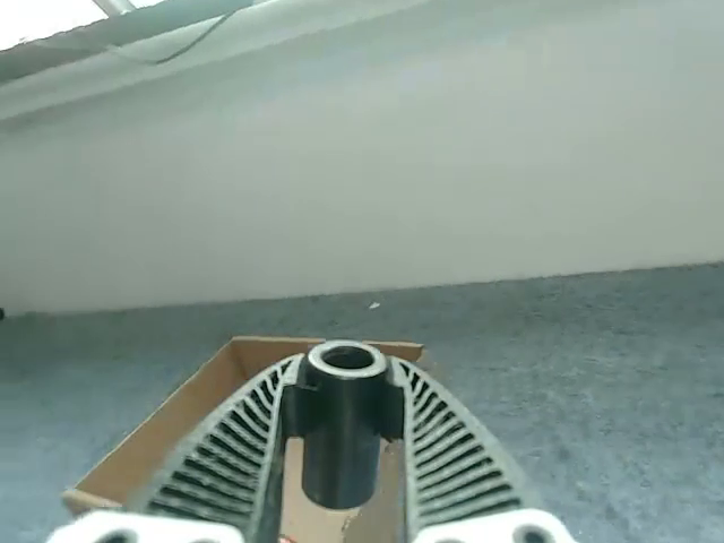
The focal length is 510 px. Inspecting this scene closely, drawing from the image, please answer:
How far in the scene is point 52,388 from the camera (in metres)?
0.483

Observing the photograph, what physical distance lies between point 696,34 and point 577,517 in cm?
32.5

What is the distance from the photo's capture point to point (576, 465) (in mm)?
272

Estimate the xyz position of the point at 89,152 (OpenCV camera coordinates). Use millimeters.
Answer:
(-293, -123, 527)

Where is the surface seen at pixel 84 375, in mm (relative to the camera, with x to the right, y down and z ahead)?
(-281, 100, 496)

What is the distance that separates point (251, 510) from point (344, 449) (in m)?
0.038

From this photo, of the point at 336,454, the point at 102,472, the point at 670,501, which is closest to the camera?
the point at 336,454

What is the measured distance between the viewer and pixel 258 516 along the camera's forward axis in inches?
3.05

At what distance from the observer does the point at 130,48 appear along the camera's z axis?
425 millimetres

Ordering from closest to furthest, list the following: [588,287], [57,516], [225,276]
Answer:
[57,516], [588,287], [225,276]

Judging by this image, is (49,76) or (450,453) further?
(49,76)

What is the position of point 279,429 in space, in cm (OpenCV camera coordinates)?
(-1.9, 3.2, 10.2)

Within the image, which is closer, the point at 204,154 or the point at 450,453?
the point at 450,453

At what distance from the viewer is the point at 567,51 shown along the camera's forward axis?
375 mm

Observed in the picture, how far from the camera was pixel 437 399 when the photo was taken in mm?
107

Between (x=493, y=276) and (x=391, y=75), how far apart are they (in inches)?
7.87

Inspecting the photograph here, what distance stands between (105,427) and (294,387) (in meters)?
0.365

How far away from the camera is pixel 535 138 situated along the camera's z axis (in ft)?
1.343

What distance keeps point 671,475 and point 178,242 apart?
1.603 ft

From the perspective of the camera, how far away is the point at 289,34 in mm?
395

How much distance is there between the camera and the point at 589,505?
0.249m

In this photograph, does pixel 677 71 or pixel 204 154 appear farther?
pixel 204 154

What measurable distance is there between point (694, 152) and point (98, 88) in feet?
1.646
